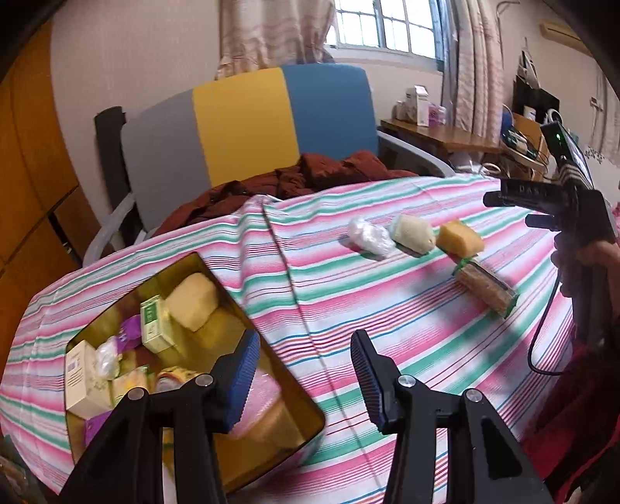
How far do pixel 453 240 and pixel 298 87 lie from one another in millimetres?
854

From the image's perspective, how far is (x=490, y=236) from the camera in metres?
0.347

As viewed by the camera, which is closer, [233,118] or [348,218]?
[348,218]

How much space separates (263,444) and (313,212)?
37.3 cm

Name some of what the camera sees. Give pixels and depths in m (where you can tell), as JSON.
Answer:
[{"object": "clear plastic wrapper", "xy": [368, 237]}, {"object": "orange sponge", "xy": [461, 237], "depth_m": 0.300}, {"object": "gold tin", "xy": [238, 313]}]

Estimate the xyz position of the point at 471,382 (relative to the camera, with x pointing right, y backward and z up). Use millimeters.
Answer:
(173, -183, -116)

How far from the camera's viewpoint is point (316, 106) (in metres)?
0.797

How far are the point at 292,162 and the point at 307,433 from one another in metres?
0.924

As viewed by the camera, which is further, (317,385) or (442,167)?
(442,167)

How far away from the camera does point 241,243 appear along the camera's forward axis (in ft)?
1.270

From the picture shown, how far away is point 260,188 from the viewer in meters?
0.793

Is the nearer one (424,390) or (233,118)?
(424,390)

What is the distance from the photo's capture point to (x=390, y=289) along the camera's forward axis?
0.291m

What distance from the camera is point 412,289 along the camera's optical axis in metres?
0.286

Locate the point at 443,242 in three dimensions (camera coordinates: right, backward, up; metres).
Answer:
(0.220, -0.330, 0.045)

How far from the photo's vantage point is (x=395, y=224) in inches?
13.24

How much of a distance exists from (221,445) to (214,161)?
93.3 cm

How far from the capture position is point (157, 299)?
27.4cm
